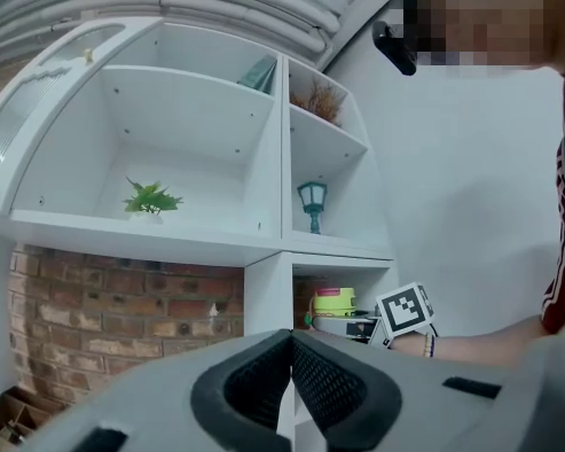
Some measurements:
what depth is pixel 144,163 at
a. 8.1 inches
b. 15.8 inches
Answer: b
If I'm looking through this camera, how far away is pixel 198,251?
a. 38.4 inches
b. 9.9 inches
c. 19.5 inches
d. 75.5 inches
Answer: b
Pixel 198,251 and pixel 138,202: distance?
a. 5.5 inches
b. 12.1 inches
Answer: a
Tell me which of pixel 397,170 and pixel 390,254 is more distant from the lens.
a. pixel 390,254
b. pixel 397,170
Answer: b
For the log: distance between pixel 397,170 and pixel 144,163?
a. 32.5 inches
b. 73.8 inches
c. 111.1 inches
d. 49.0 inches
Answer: a
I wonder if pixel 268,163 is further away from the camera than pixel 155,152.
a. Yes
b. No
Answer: b
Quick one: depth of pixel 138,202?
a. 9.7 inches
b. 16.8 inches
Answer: a
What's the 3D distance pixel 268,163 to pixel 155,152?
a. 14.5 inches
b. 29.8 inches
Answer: a
